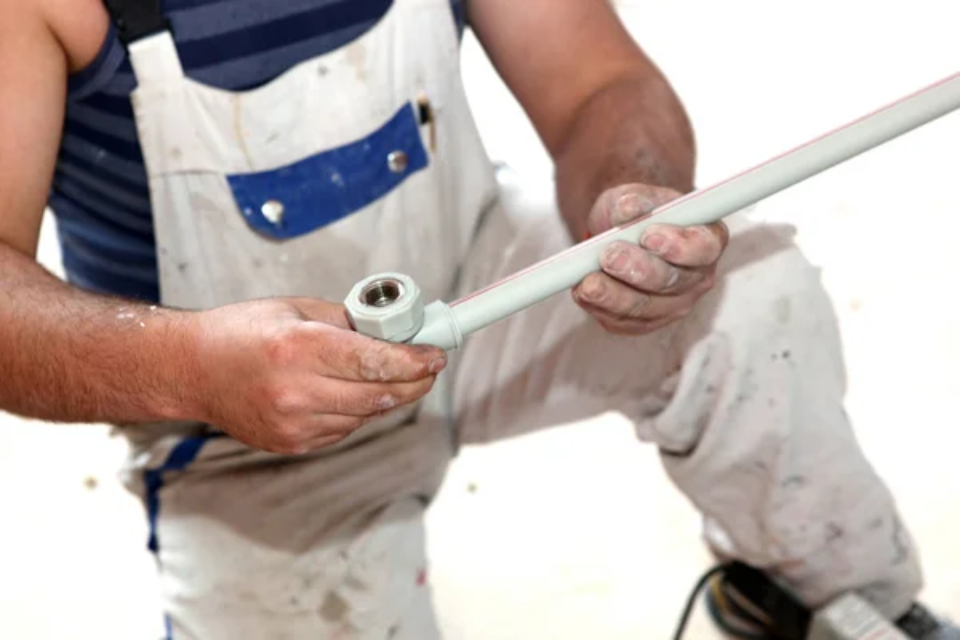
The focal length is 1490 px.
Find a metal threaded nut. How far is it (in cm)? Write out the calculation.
Location: (386, 308)
Edges: (346, 300), (423, 314)
Size in the image = sqrt((423 - 346)^2 + (314 - 300)^2) = 78 px
True size: about 4.8 cm
Depth = focal length * true size / size in the image = 1490 * 4.8 / 78 = 91.7 cm
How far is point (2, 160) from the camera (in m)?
1.068
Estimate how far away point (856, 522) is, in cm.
124.0
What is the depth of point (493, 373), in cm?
129.5
